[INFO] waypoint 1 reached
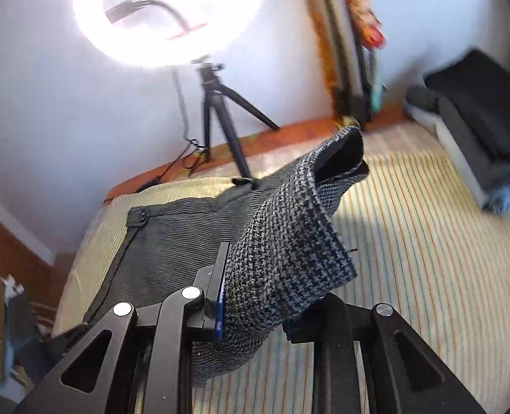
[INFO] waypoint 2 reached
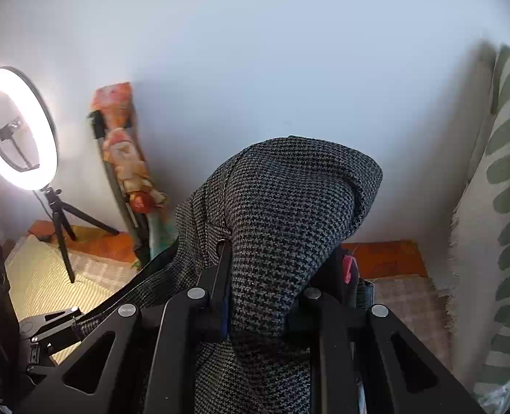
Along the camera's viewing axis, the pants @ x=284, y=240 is 9 cm out.
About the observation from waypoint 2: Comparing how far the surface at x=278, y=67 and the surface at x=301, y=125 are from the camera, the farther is the surface at x=301, y=125.
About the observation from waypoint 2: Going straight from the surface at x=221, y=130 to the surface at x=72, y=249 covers 46 cm.
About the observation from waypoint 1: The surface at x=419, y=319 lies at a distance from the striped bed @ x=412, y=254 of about 7 cm.
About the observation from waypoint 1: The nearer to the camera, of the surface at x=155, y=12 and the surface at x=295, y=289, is the surface at x=295, y=289.
